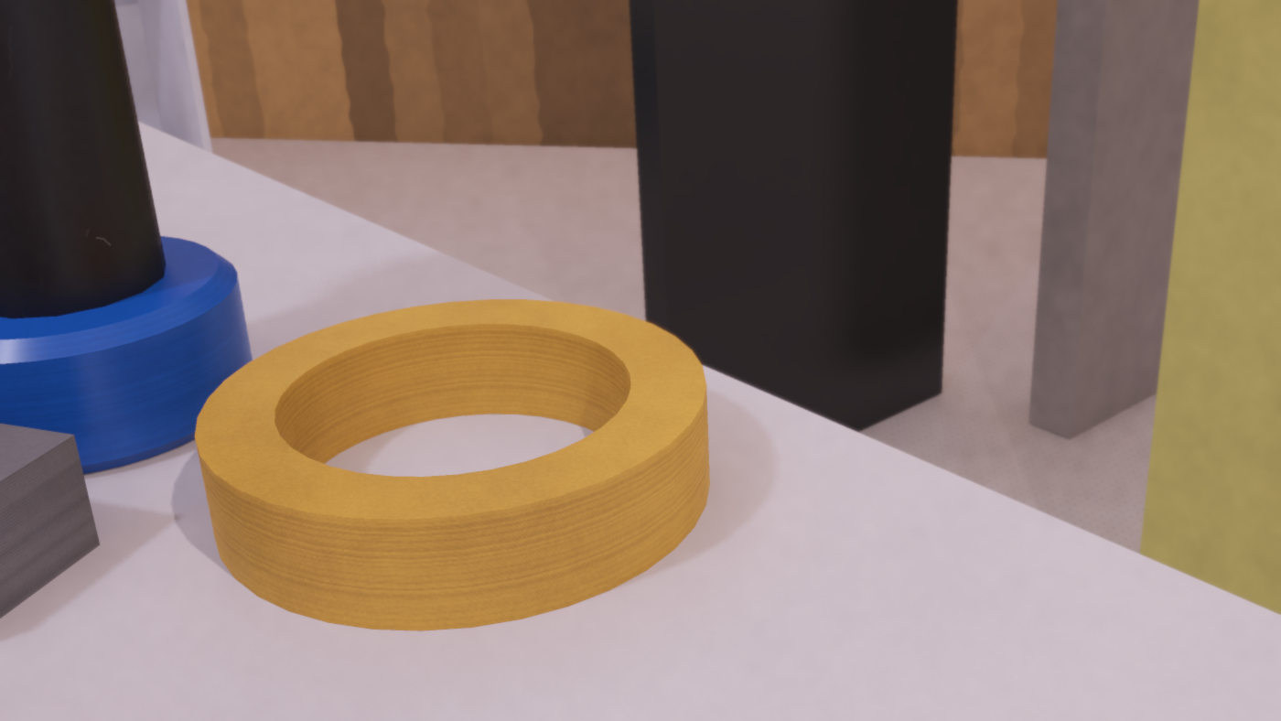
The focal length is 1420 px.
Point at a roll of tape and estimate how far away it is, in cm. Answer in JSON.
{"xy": [464, 521], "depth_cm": 25.6}
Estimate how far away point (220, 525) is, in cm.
28.4
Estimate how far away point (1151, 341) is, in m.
2.254
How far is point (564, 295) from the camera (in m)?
2.857
